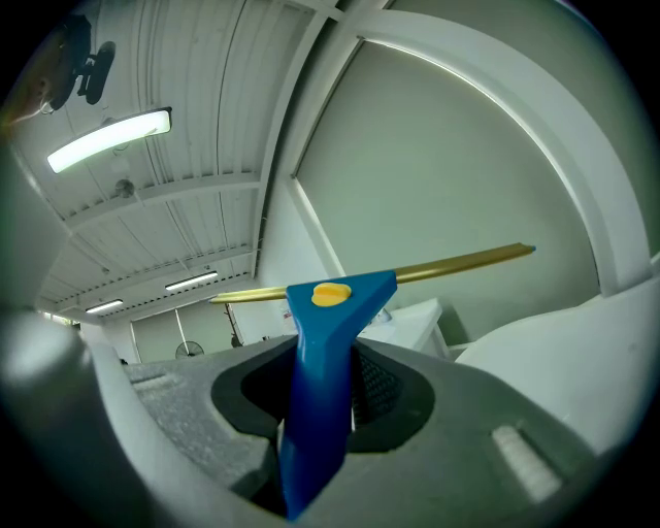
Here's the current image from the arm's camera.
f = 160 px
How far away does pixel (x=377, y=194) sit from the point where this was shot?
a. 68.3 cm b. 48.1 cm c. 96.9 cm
c.
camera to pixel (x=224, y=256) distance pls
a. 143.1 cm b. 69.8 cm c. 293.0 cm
c.
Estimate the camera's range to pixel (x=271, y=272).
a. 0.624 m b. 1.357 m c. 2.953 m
c.
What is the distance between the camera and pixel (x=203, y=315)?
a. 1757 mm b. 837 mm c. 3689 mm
c.
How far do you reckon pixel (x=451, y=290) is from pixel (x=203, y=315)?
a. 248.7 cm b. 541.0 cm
b.
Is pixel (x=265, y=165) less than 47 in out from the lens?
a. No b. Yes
a.
